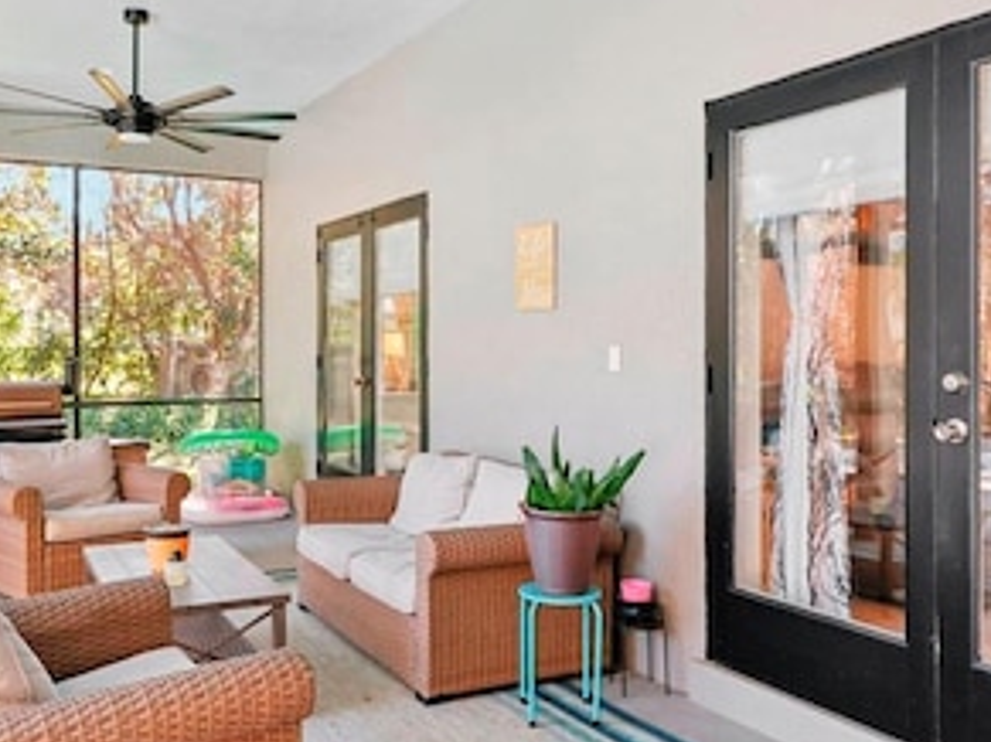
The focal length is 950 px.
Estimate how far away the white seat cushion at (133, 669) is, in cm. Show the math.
Edge pixels: (56, 692), (188, 654)
True size ≈ 36.5 cm
Size in pixels = √((188 - 56)² + (692 - 654)²) = 137 px
Depth = focal length · true size / size in pixels = 950 · 36.5 / 137 = 253.1 cm
